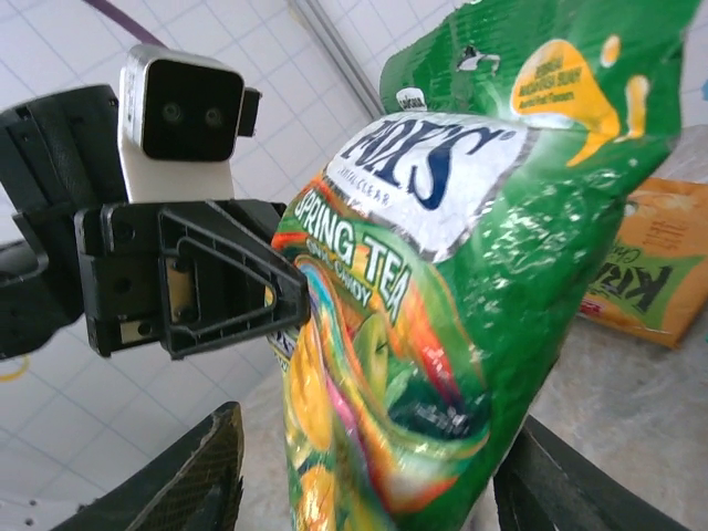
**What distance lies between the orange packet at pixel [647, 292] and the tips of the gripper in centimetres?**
36.6

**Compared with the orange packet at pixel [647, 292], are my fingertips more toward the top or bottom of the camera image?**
bottom

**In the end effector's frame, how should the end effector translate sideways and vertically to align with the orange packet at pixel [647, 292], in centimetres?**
24.2 to the right, then 10.8 down

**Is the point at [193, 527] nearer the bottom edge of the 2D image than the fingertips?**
yes

